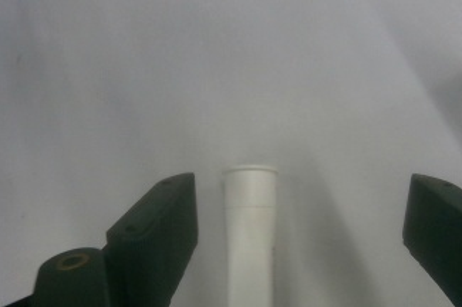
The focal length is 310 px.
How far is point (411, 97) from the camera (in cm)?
16.7
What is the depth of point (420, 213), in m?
0.088
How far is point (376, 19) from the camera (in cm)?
17.9
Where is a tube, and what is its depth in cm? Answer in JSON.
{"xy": [250, 240], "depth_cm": 13.2}
